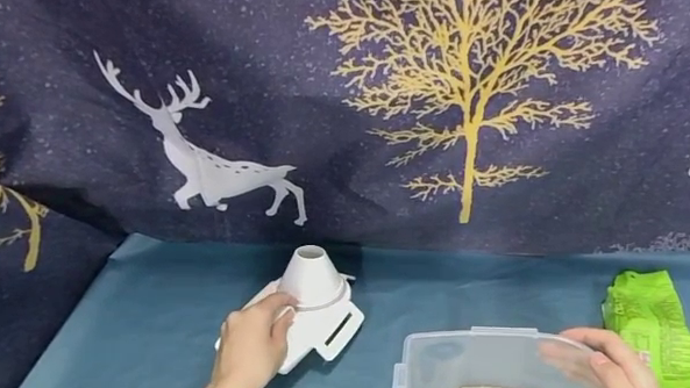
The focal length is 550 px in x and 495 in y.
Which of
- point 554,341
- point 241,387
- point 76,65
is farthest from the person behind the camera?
point 76,65

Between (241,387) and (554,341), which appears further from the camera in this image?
(241,387)

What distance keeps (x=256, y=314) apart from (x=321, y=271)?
0.375ft

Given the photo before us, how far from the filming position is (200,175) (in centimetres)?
63.4

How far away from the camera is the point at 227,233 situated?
742 millimetres

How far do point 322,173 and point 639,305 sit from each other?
0.392 m

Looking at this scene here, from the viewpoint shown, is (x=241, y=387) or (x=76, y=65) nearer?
(x=241, y=387)

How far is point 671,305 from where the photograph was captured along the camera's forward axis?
0.569 m

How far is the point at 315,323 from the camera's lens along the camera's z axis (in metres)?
0.588

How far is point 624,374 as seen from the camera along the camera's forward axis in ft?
1.190

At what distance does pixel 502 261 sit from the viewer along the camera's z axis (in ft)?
2.291

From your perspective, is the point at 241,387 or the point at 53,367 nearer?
the point at 241,387

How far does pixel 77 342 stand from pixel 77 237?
13.0 cm

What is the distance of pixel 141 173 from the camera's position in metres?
0.664

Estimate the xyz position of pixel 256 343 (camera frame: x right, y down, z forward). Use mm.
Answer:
(-84, 158, 517)

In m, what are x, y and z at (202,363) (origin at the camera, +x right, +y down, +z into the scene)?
(-0.159, 0.211, 0.616)

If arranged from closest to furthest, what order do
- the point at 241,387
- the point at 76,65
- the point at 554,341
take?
the point at 554,341
the point at 241,387
the point at 76,65

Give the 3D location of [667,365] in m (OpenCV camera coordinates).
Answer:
(0.326, 0.191, 0.497)

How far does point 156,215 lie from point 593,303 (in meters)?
0.565

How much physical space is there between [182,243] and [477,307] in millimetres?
414

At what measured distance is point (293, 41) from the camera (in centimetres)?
49.5

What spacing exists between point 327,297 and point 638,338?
0.341 metres

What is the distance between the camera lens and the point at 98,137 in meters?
0.630
